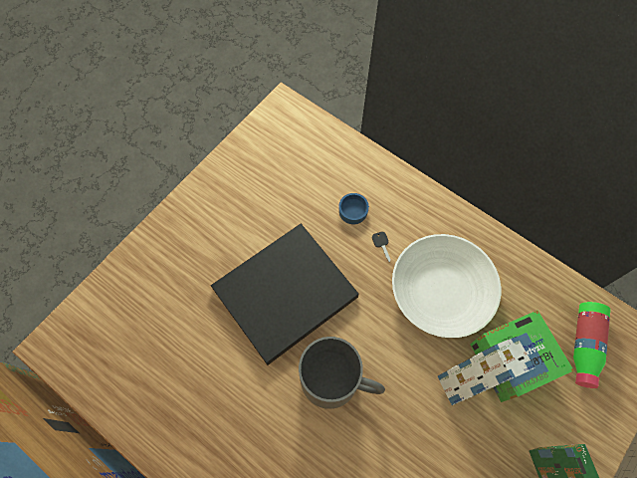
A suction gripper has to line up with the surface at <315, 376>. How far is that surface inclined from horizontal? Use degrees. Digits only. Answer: 0
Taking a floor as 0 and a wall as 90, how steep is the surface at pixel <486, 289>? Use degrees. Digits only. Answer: 44
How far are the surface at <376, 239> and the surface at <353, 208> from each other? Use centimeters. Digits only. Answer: 6.7
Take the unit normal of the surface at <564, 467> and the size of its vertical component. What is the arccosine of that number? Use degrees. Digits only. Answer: 90
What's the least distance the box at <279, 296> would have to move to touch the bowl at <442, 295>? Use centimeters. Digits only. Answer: 5.3
